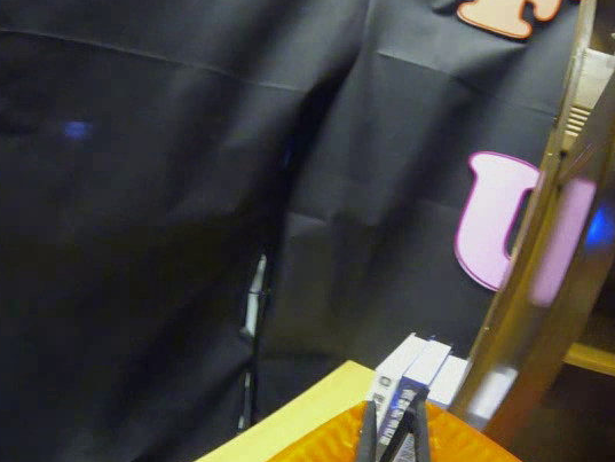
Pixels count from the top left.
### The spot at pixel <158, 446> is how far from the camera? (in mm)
617 millimetres

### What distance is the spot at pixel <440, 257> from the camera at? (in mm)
733 millimetres

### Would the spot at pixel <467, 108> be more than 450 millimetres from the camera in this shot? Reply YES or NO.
YES

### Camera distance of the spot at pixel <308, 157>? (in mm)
656 millimetres

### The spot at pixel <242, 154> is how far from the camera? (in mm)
527 millimetres

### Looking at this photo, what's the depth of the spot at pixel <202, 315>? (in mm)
647 millimetres

